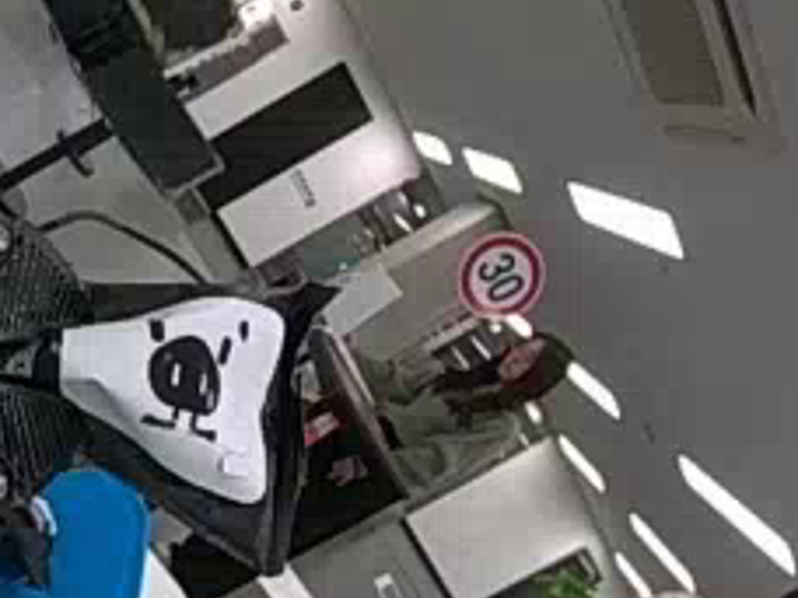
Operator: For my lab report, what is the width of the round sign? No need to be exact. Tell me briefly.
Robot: Around 0.4m, I'd say.
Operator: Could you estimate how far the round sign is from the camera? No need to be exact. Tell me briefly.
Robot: Somewhere near 4.0m.
